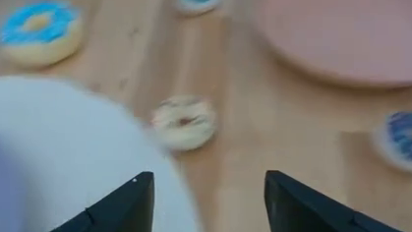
the spot at pixel [182, 114] depth estimate: 242 mm
the spot at pixel [238, 141] compared to the spot at pixel [24, 24], nearer: the spot at pixel [238, 141]
the spot at pixel [24, 24] ↔ the spot at pixel [238, 141] distance: 240 mm
the tan mini at [185, 121] camera distance: 238 mm
spatial distance the spot at pixel [181, 40] to the tan mini at [185, 121]: 122 mm
farther of the spot at pixel [308, 217] and the spot at pixel [14, 153]: the spot at pixel [14, 153]
estimated 3D distance, the spot at pixel [351, 63] to the spot at pixel [14, 153]: 291 mm
